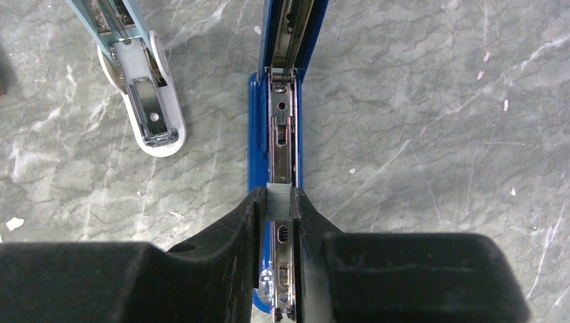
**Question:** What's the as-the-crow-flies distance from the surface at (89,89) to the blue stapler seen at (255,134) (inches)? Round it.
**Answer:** 4 inches

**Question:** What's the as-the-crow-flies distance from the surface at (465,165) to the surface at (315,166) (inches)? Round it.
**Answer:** 5 inches

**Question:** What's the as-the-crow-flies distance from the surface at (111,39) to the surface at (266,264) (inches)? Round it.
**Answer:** 6 inches

